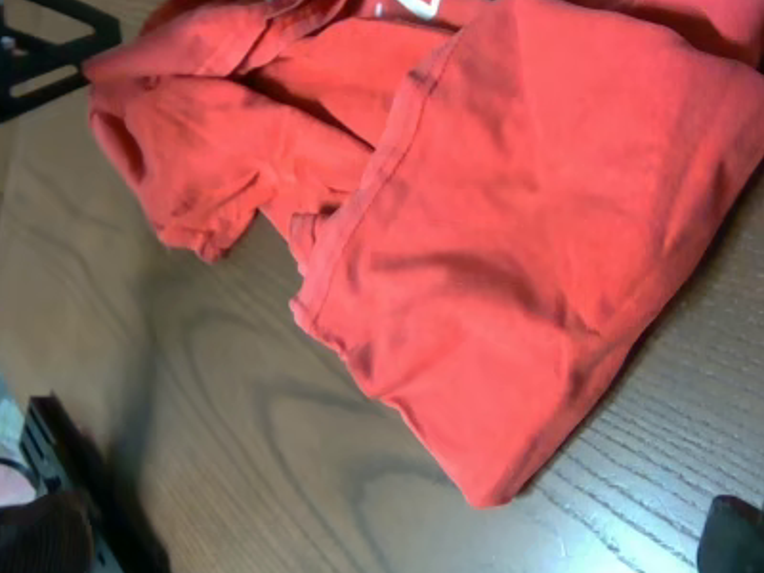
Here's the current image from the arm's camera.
Exercise: find the lateral displacement from the fingertips to the orange cloth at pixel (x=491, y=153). (in mm) Tell me briefly.
Looks like 37mm right.
Please report the up or down distance, in the wrist camera image, between the gripper's pointing line and the orange cloth. (in mm) Tell me briefly.
Target offset 27mm up.
